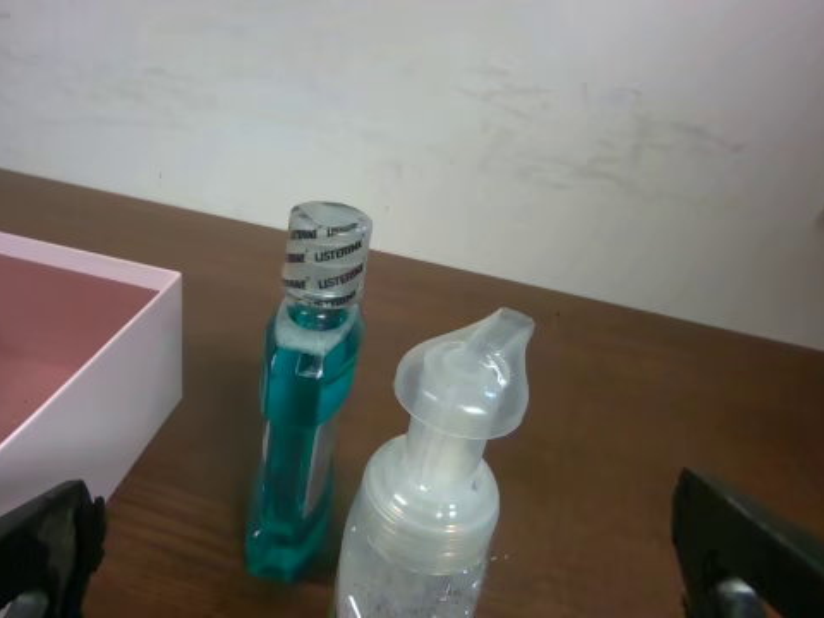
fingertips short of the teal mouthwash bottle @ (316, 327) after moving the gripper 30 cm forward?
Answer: nope
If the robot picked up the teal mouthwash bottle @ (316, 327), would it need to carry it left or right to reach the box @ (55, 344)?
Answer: left
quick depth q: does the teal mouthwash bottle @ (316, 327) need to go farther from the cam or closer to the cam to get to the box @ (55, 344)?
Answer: farther
